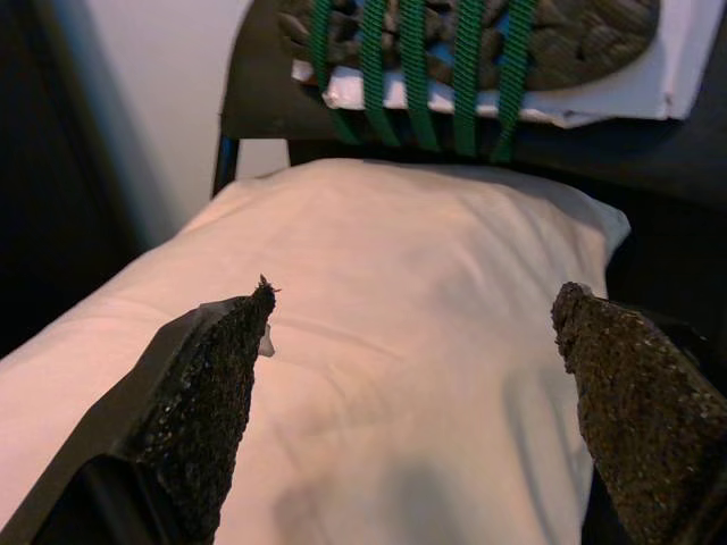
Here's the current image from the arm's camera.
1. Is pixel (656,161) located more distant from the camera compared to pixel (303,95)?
no
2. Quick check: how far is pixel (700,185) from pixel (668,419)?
about 27.3 centimetres
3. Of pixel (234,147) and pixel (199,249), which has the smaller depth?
pixel (199,249)
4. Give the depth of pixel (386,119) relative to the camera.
about 32.9 centimetres
